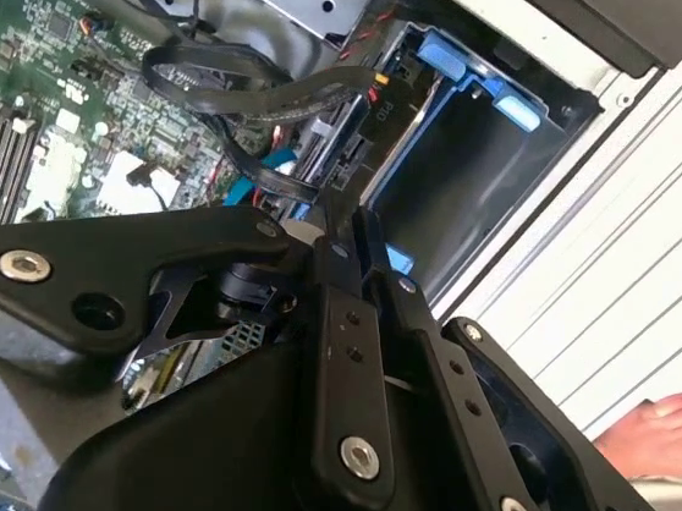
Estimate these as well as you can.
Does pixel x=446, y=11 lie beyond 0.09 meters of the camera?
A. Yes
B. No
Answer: A.
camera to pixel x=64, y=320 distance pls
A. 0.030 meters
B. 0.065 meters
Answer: B.
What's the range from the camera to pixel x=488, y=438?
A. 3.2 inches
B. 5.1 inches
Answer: A.
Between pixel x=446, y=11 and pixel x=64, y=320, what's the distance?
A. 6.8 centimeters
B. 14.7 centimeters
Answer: B.
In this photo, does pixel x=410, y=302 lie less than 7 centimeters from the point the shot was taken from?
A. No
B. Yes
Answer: A.
